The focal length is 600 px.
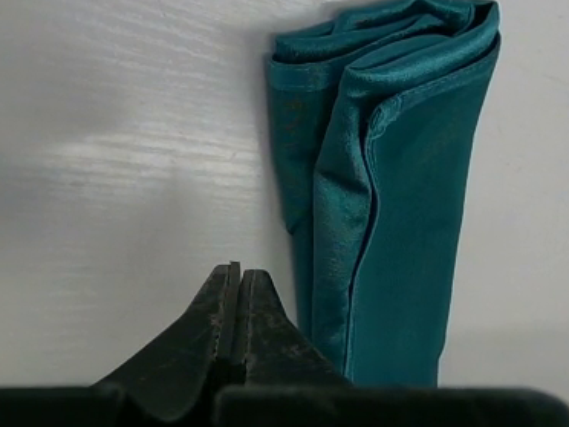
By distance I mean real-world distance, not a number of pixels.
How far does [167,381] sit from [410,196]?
166 mm

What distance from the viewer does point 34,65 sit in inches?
6.27

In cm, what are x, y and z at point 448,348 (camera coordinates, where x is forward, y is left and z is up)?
(32.8, -8.9, -7.3)

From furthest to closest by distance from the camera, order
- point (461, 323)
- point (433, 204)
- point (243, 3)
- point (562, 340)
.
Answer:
point (562, 340), point (461, 323), point (433, 204), point (243, 3)

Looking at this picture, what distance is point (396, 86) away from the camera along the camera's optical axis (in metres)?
0.178

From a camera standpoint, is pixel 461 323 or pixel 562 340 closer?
pixel 461 323

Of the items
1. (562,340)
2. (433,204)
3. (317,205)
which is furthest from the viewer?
(562,340)

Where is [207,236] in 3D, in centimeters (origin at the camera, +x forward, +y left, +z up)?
(21.4, 2.8, -0.8)

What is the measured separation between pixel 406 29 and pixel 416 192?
63mm

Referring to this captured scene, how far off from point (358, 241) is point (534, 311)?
0.197 meters

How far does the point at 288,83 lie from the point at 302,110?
1.0 centimetres

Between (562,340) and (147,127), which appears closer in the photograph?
(147,127)

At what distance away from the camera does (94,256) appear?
0.195 meters

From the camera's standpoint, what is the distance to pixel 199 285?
0.222m

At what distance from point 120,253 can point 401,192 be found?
10.4 centimetres

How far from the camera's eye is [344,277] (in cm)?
21.9

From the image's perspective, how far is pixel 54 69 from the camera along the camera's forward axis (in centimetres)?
16.2

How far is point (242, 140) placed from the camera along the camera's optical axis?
0.203m

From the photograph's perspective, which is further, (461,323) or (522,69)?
(461,323)

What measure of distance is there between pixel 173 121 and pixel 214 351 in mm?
112

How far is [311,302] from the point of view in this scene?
0.237 meters

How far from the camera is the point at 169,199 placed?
0.653ft

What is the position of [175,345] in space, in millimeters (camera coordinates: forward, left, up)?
(93, 17, -20)
